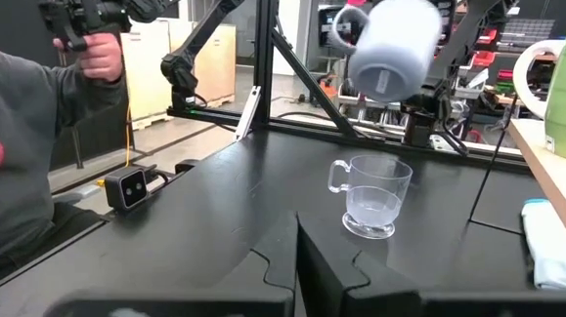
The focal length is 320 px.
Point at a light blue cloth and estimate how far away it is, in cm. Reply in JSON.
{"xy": [549, 241], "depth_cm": 37.1}
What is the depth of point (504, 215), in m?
0.458
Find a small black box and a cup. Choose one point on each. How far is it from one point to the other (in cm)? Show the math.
Small black box: at (126, 183), depth ~ 41.0 cm
Cup: at (384, 193), depth ~ 37.2 cm
Gap in the image plane ~ 31.8 cm
Depth gap = 41.0 - 37.2 = 3.8 cm
Straight-line distance = sqrt(gap in the image plane**2 + depth gap**2) = sqrt(31.8**2 + 3.8**2) = 32.0 cm
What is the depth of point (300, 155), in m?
0.638
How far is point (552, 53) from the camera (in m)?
0.272
